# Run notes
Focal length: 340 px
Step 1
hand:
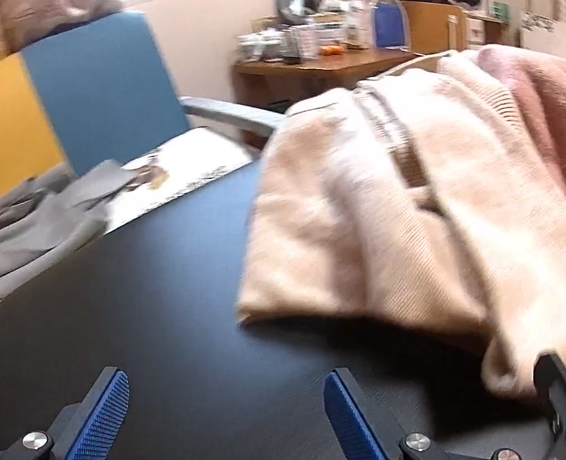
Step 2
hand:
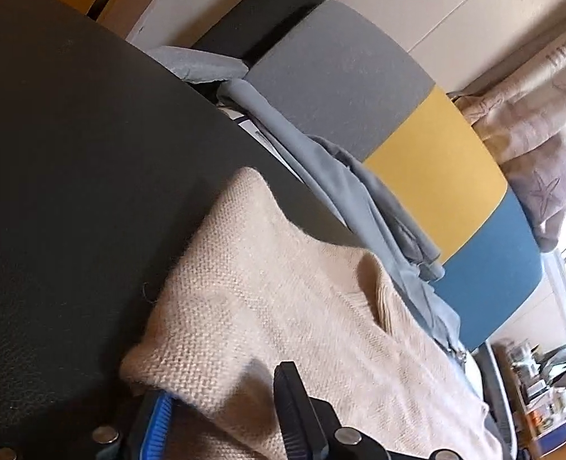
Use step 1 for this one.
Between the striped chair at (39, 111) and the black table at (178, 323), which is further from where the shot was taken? striped chair
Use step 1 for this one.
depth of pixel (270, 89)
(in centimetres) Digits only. 138.1
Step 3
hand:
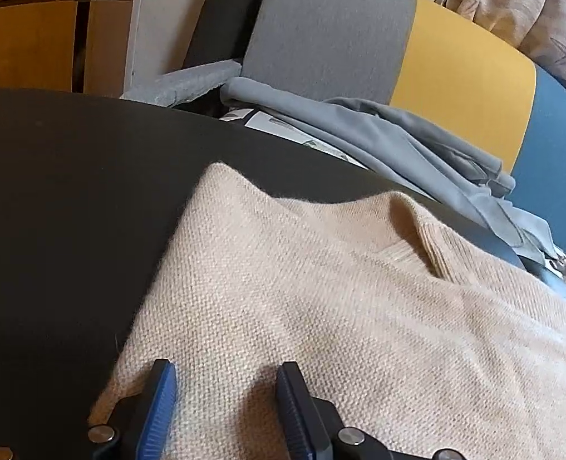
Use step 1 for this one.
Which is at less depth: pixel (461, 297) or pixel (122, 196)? pixel (461, 297)
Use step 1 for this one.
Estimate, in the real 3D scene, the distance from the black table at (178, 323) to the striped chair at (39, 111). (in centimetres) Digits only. 78.6
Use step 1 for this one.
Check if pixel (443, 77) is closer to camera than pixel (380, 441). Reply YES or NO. NO
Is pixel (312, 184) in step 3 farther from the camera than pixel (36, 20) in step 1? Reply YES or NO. NO
